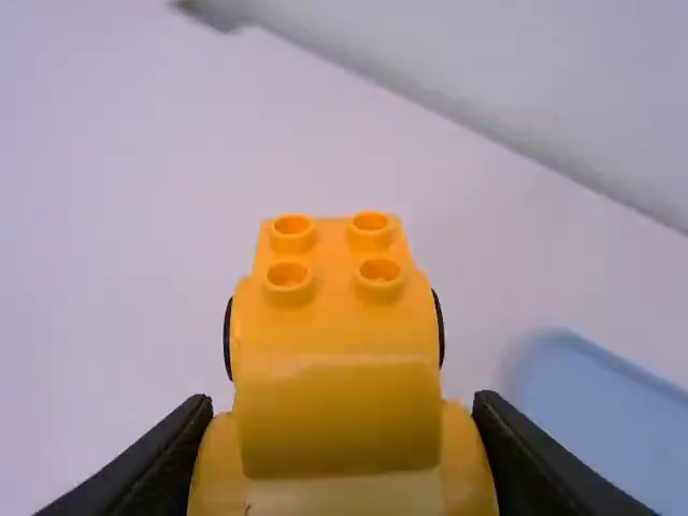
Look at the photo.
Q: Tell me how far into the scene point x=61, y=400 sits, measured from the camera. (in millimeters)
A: 216 mm
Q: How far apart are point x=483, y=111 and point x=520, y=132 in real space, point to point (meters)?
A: 0.040 m
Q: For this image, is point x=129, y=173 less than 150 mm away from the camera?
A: No
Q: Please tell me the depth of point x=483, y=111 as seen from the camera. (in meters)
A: 0.385 m
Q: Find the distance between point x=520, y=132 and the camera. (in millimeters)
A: 384 mm
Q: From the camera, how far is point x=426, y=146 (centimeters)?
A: 36.7 cm
